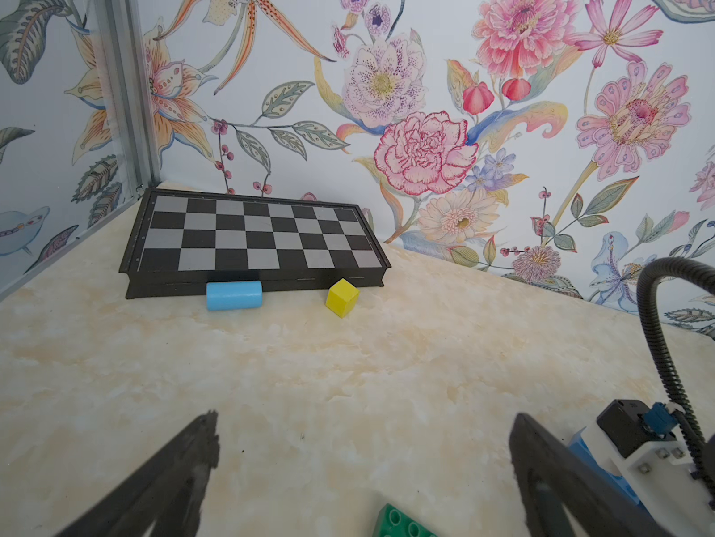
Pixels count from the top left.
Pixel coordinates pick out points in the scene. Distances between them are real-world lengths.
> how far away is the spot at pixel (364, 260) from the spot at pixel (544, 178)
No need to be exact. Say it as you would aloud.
thirty-three centimetres
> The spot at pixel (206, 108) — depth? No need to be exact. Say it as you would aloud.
forty-six centimetres
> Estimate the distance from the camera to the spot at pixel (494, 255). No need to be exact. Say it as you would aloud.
fifty-seven centimetres
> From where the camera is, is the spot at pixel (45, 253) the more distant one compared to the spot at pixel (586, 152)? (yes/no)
no
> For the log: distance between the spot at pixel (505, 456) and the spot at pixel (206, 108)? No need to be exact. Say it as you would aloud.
fifty-eight centimetres
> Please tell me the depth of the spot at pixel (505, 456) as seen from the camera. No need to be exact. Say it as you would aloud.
thirty-one centimetres
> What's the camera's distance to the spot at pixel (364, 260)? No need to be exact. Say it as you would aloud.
forty-two centimetres
